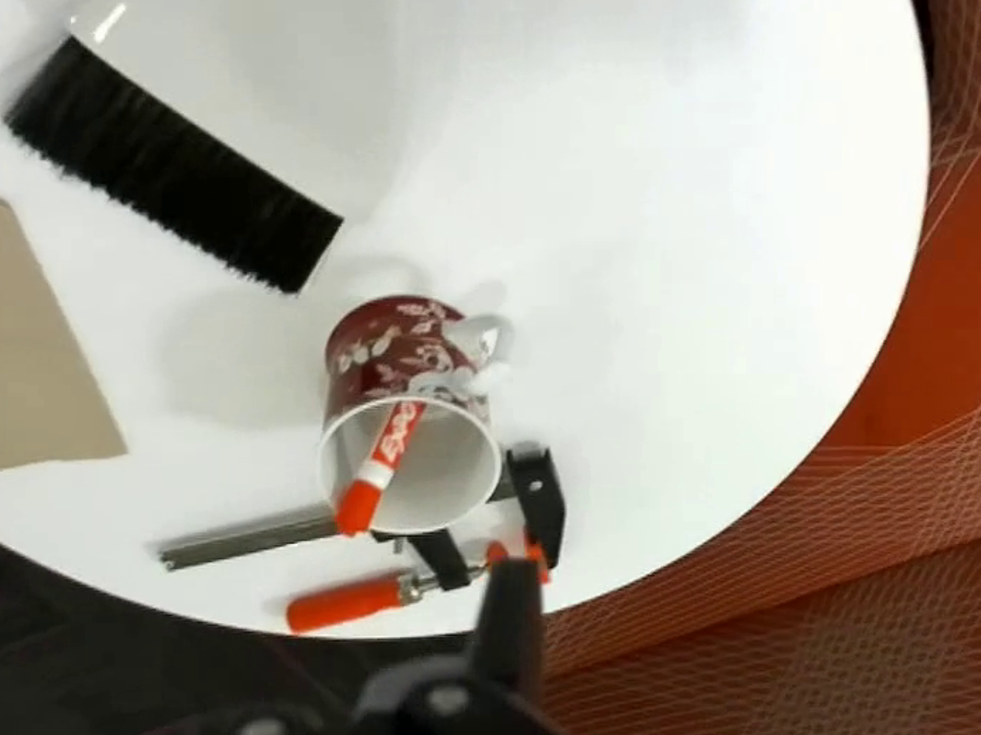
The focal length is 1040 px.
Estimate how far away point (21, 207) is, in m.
0.495
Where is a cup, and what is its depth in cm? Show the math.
Position in the image: (417, 353)
Edge pixels: (402, 533), (423, 296)
Apparent size = sqrt((423 - 402)^2 + (533 - 296)^2) = 238 px
True size: about 12.7 cm
Depth = focal length * true size / apparent size = 1040 * 12.7 / 238 = 55.5 cm
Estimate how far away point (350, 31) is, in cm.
45.6
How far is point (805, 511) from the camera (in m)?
1.147
